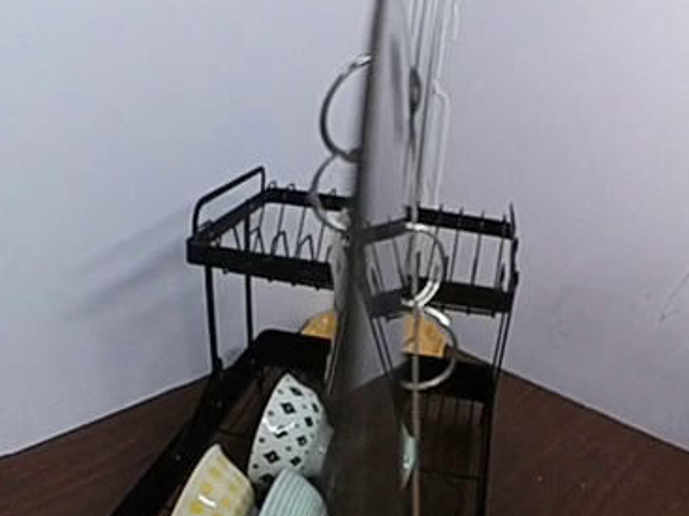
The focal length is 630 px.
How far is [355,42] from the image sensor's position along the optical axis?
0.812 m

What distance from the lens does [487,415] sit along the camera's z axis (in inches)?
25.42

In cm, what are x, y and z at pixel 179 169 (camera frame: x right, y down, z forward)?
(-18.3, -9.8, 68.2)

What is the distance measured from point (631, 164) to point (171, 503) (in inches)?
25.03

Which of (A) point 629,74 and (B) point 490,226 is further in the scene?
(A) point 629,74

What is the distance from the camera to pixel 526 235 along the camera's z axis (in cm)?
84.0

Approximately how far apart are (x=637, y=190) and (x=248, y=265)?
19.34 inches

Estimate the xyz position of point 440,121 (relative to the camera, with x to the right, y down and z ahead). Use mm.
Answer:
(139, -203, 912)

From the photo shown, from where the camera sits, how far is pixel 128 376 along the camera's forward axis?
70.0 cm

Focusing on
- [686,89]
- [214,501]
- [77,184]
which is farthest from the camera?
[686,89]

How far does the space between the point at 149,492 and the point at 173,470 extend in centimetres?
4.6

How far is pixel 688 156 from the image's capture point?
2.148 ft

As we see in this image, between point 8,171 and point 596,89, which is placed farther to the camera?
point 596,89

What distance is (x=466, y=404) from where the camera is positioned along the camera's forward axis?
0.721m

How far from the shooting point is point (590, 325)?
793mm

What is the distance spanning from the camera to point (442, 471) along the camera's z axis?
60.5 cm

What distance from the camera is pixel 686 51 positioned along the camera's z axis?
629 mm

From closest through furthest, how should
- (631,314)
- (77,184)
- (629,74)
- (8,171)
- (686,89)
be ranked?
(8,171)
(77,184)
(686,89)
(629,74)
(631,314)

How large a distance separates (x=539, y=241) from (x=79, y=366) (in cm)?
60.1

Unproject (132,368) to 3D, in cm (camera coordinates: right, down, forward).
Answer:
(-24.9, 12.5, 70.2)

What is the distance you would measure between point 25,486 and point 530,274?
26.90 inches

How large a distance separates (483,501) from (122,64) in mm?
544

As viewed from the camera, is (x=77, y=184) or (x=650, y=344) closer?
(x=77, y=184)
